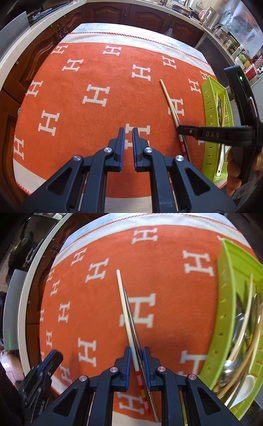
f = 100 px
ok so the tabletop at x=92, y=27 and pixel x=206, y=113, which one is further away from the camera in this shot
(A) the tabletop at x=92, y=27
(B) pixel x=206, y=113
A
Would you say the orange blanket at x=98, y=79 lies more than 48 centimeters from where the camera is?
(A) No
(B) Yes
A
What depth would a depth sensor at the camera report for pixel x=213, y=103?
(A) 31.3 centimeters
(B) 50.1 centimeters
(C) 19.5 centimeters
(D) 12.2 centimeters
C
